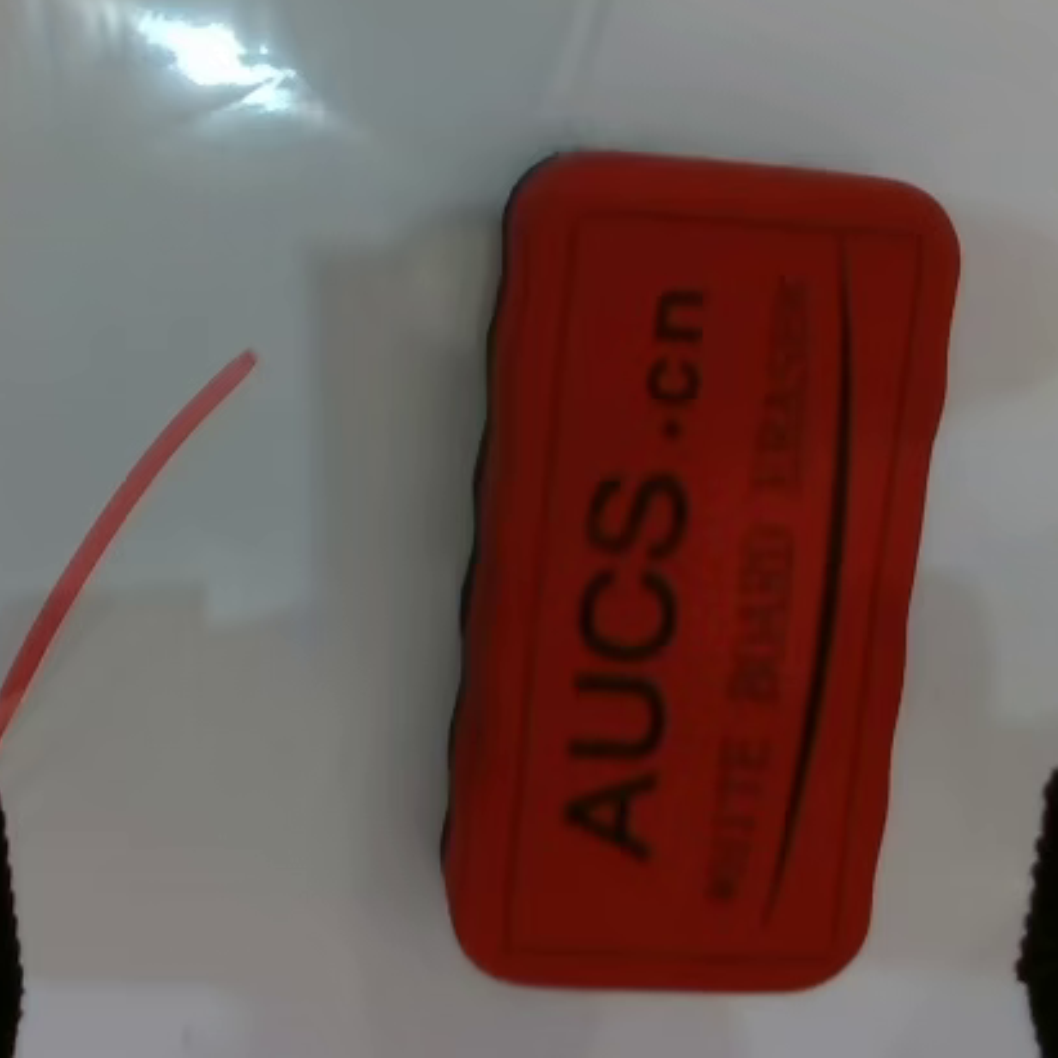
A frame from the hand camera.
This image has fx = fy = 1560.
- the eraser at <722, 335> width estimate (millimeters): 57
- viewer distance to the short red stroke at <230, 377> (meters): 0.212
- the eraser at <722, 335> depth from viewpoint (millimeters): 197
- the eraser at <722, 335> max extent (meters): 0.108
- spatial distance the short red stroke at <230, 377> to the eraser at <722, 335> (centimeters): 6.6
